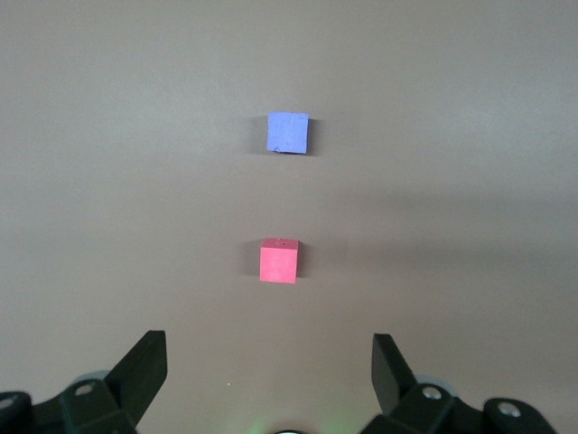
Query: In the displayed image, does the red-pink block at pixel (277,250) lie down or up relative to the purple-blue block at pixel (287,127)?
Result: down
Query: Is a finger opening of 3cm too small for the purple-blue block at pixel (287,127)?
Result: yes
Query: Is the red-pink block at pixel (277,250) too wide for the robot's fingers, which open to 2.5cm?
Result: yes
